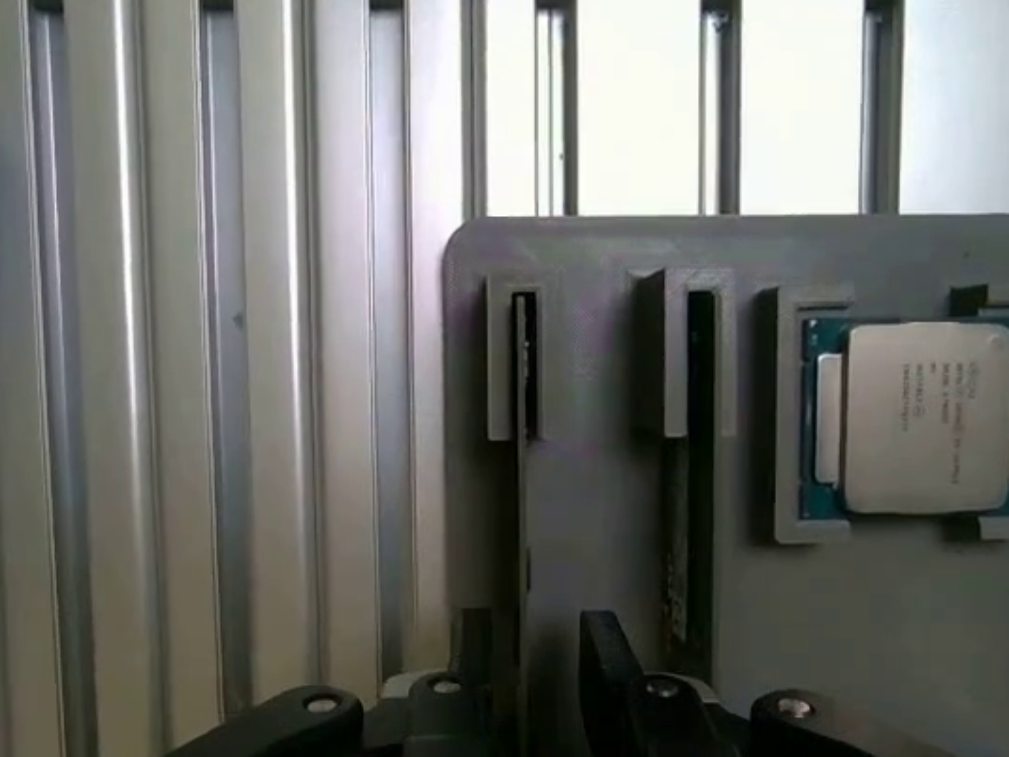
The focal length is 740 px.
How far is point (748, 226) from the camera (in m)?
0.17
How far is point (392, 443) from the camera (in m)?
0.18
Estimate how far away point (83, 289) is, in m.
0.18
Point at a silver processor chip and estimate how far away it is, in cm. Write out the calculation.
Location: (927, 398)
Edges: (928, 322), (928, 513)
Size in pixels = 513 - 322 = 191 px
True size ≈ 4.2 cm
Depth = focal length × true size / size in pixels = 740 × 4.2 / 191 = 16.3 cm
